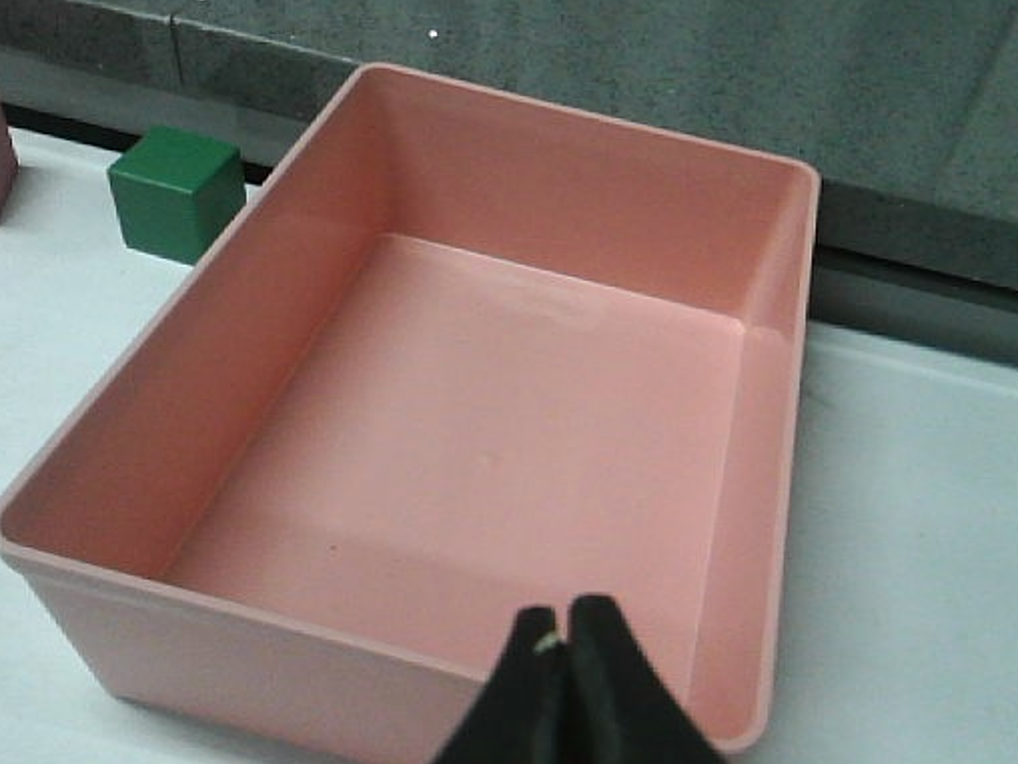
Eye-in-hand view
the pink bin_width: 9.3 in
